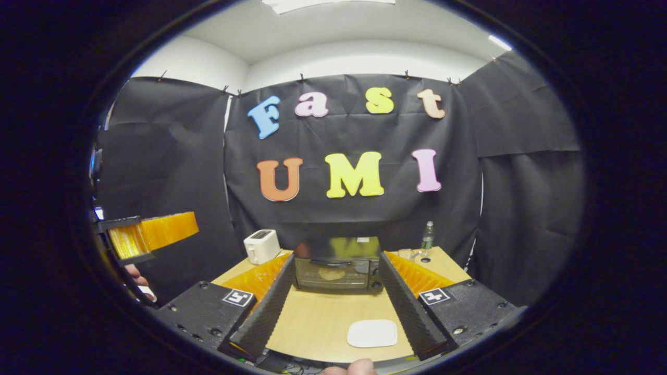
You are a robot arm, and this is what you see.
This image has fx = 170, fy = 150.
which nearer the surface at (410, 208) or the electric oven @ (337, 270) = The electric oven @ (337, 270)
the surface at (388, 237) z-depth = 38.8 in
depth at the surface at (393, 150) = 38.8 in
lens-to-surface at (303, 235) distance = 41.6 in
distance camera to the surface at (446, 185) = 36.2 in
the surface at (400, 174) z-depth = 38.5 in
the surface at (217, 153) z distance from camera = 34.7 in
